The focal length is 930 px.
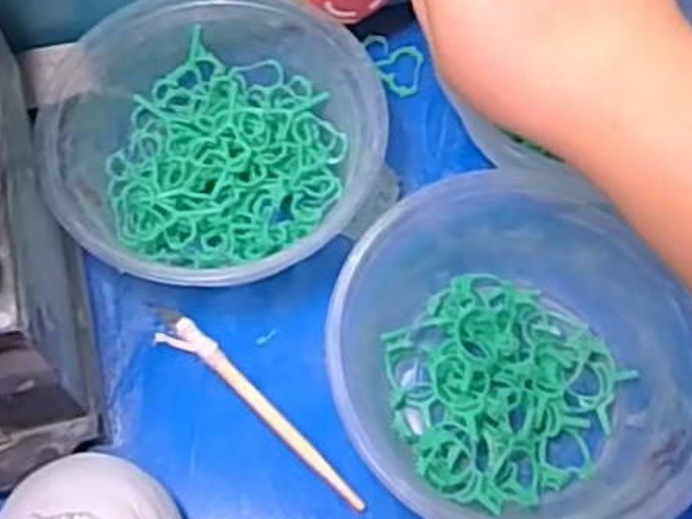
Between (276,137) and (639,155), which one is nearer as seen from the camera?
(639,155)

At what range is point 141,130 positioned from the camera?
411 millimetres

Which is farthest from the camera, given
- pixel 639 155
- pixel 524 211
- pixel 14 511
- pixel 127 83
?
pixel 127 83

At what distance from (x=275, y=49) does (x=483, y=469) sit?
7.76 inches

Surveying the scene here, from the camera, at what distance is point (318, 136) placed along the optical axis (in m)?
0.404

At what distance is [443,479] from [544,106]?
5.66 inches

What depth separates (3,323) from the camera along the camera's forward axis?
261mm

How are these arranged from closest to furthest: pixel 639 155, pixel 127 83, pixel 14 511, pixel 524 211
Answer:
pixel 639 155, pixel 14 511, pixel 524 211, pixel 127 83

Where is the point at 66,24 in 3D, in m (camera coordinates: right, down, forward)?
(-0.121, -0.101, 0.393)

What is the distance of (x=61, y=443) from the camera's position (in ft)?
1.160

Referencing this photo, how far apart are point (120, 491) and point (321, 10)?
0.208 m

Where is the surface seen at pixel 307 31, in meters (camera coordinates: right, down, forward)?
(-0.016, -0.097, 0.393)

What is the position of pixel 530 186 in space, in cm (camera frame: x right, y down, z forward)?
(7.0, -2.8, 36.0)

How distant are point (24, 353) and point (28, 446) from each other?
3.56 inches

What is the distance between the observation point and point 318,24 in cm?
38.8

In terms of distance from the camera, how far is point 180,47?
0.412 meters

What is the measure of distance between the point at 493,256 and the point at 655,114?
0.119 m

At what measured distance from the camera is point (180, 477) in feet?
1.197

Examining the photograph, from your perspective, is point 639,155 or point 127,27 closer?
point 639,155

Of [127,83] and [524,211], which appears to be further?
[127,83]

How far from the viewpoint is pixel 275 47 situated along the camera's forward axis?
407 mm

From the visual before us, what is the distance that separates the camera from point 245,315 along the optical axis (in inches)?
15.46

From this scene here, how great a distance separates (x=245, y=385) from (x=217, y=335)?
0.025 meters
